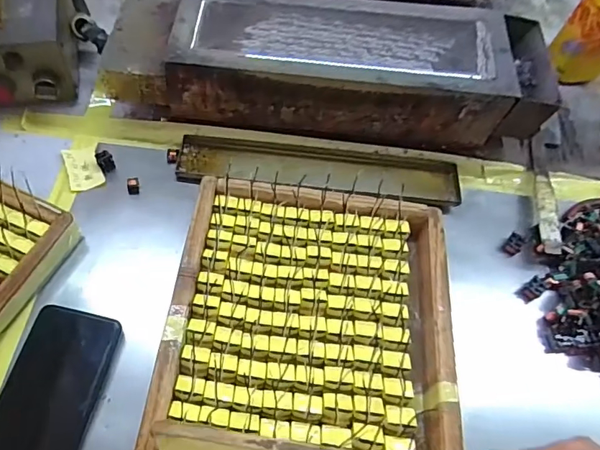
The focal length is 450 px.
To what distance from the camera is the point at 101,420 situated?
33.4 cm

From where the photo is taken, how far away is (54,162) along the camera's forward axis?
472 millimetres

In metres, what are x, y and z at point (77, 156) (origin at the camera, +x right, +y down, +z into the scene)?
(-0.248, -0.076, 0.473)

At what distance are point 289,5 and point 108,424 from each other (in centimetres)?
45.9

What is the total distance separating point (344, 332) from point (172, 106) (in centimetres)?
29.9

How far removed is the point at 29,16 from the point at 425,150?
445 mm

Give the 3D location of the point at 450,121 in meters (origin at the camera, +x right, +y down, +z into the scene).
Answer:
(0.147, -0.102, 0.498)

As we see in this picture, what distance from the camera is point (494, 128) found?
501 mm

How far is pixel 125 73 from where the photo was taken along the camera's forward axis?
450 millimetres

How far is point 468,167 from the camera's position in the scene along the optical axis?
536 mm

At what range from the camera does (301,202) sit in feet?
1.456

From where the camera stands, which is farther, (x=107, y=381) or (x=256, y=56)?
(x=256, y=56)

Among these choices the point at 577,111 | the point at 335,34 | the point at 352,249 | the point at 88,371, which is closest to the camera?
the point at 88,371

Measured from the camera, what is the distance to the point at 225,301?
38.6 cm

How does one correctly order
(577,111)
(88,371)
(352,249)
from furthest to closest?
(577,111), (352,249), (88,371)

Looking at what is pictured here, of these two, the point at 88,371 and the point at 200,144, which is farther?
the point at 200,144

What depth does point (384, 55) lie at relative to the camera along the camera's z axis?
0.483 meters

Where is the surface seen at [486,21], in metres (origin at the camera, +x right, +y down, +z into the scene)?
(0.186, -0.207, 0.526)

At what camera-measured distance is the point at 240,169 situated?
0.491 metres

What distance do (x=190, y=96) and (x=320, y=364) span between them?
30.1cm

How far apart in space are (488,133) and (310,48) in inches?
7.99

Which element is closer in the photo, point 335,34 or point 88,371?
point 88,371

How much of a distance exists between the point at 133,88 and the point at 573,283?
1.543 feet
